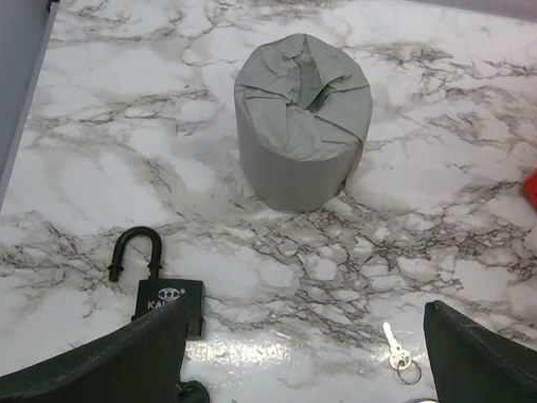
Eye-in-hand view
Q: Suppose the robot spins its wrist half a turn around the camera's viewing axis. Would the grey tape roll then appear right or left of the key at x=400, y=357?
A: Right.
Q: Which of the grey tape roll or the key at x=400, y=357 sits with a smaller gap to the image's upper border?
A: The grey tape roll.
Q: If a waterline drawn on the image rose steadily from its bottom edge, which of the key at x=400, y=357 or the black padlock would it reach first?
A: The key.
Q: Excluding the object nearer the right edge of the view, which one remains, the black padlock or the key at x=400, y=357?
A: The black padlock.
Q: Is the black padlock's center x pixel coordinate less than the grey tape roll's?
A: Yes.
